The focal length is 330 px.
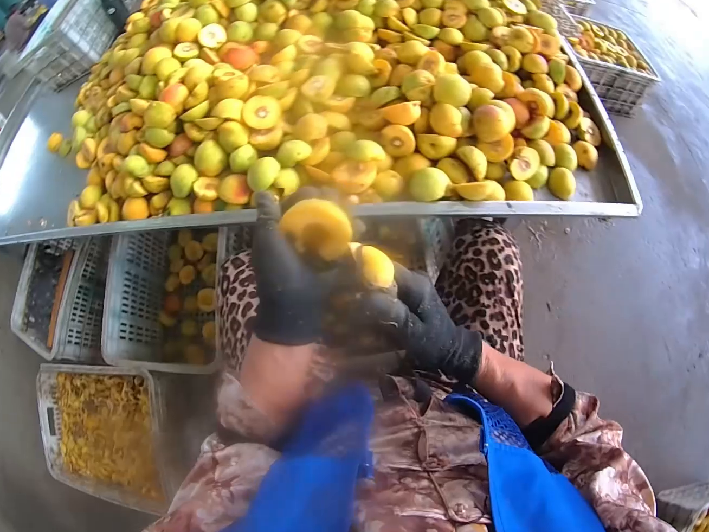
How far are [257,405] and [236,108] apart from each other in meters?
0.477

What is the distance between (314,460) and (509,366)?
8.64 inches

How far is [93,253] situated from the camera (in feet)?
2.646

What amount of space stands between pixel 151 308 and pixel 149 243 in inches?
7.82

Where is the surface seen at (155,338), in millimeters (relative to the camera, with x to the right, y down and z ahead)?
(-590, 221, 849)

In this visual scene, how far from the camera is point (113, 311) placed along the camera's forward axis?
2.217 ft

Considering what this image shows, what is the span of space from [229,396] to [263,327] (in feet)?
0.276

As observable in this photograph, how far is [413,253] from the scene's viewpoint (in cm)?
91.3

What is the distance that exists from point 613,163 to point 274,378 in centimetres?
75.3

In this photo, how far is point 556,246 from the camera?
2.997 ft

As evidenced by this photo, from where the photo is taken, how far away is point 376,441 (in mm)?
271

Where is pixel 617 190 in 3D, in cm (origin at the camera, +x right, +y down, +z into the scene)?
(55.4, -15.1, 52.3)

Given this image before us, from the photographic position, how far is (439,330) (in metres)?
0.300

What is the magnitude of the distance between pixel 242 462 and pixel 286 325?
0.457ft

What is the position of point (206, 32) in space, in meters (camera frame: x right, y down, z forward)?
(-0.319, -0.509, 0.543)

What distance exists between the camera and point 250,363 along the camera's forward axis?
0.307 metres

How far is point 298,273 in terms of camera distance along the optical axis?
303 millimetres

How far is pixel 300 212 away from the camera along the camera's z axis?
1.035 ft
